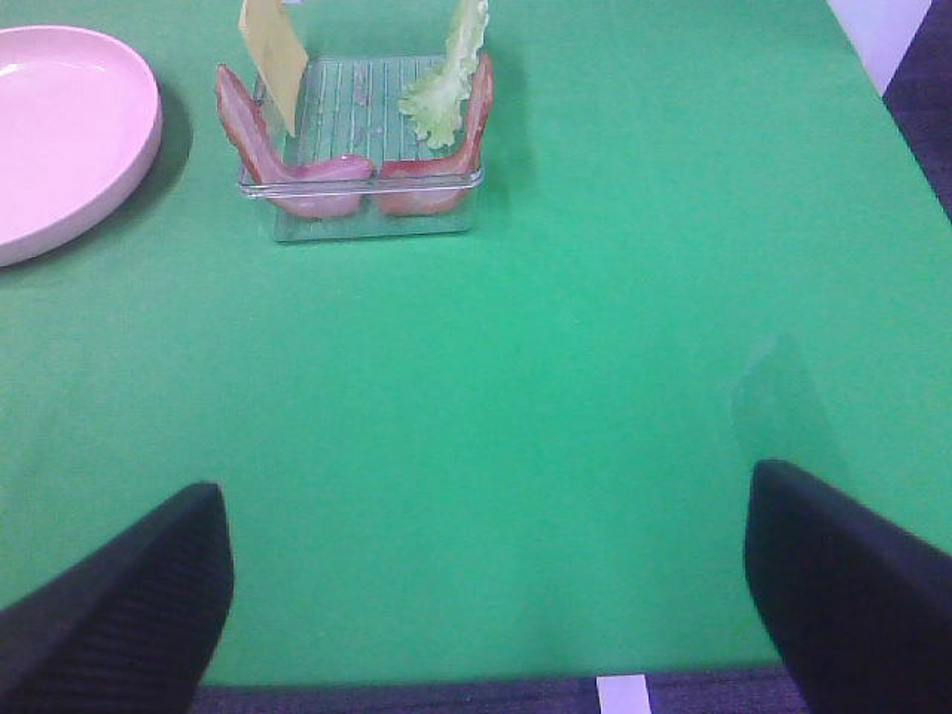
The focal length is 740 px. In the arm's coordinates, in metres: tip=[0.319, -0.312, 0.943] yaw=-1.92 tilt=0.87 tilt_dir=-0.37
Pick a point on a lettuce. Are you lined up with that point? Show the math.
Lettuce: at (432, 100)
Going straight down, the gripper lands at: (447, 656)
Gap right in the image ≈ -0.015 m
Gap up in the image ≈ 0.343 m
Image right, in the arm's axes = (cos(yaw), sin(yaw)) = (cos(-1.92), sin(-1.92)) = (-0.342, -0.940)
Image up, in the arm's axes = (-sin(yaw), cos(yaw)) = (0.940, -0.342)
Move = gap right × image right + gap up × image up = -0.015 × (-0.342, -0.940) + 0.343 × (0.940, -0.342) = (0.328, -0.103) m
Goal = tip + move = (0.319, -0.312) + (0.328, -0.103) = (0.647, -0.415) m
Length of the move = √(0.328² + (-0.103)²) = 0.344 m
Lined up (within 0.02 m)? 0.344 ≥ 0.02, so no
